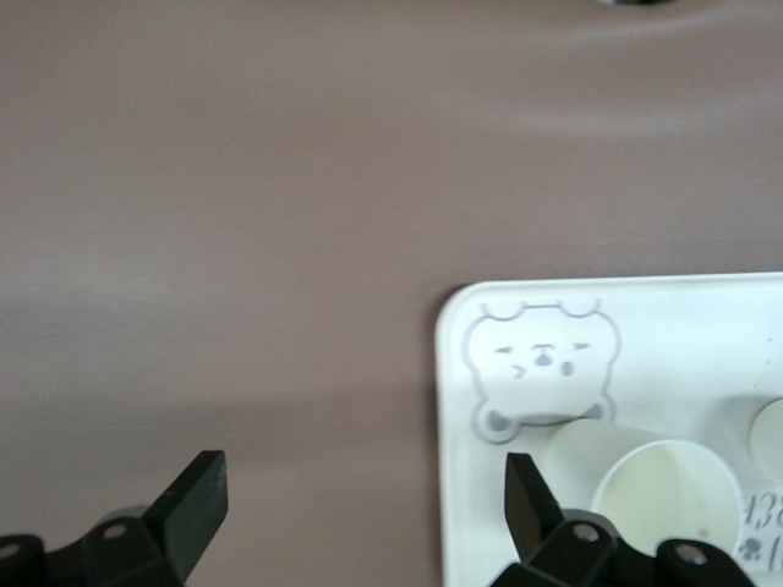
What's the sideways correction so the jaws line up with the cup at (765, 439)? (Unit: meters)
right: 0.245 m
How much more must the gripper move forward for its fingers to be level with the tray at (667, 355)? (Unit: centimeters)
14.4 cm
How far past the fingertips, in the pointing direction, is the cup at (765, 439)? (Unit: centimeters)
13.2 cm
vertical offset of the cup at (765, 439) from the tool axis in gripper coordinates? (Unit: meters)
down: 0.039 m
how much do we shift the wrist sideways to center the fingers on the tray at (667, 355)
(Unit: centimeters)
right: 18.7 cm
